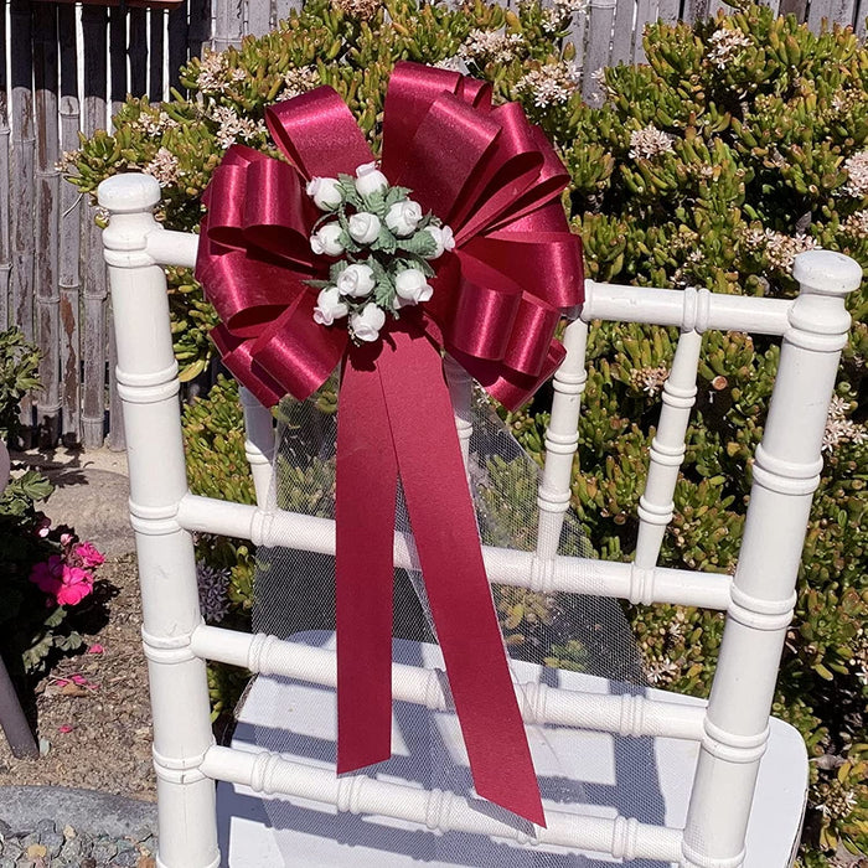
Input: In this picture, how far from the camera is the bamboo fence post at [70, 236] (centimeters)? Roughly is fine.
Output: 259
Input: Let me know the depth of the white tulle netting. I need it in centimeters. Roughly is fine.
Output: 131
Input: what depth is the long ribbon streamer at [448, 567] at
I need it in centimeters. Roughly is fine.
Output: 106
